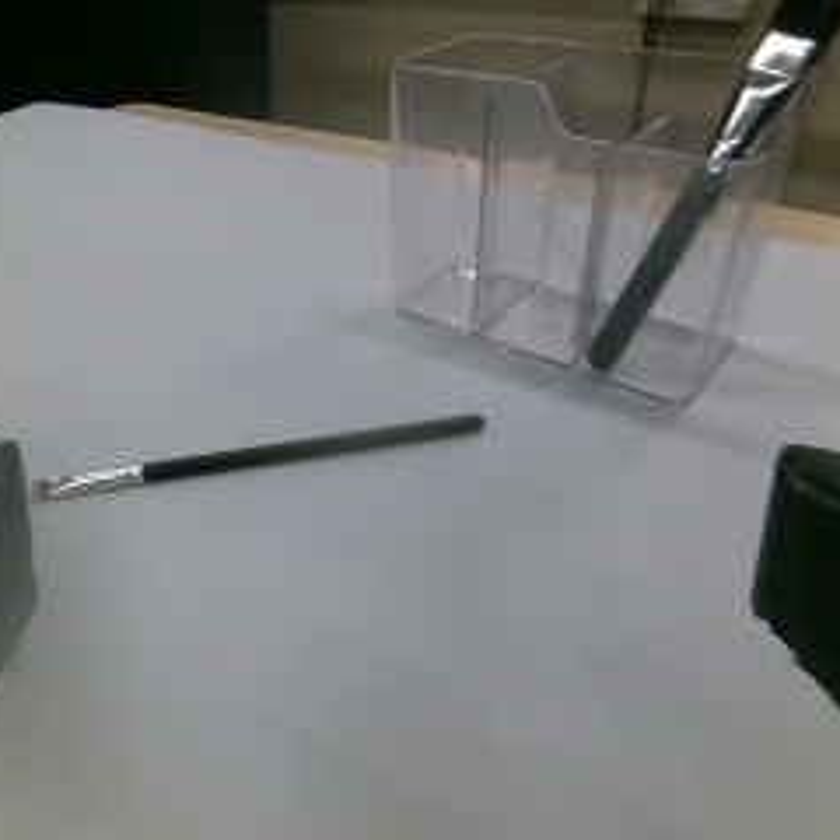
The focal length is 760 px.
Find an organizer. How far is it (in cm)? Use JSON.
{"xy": [554, 131], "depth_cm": 24.1}
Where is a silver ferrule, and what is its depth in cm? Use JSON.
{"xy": [85, 481], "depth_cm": 24.6}
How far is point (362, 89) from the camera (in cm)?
164.9
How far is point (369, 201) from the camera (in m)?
0.43
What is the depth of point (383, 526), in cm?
22.6
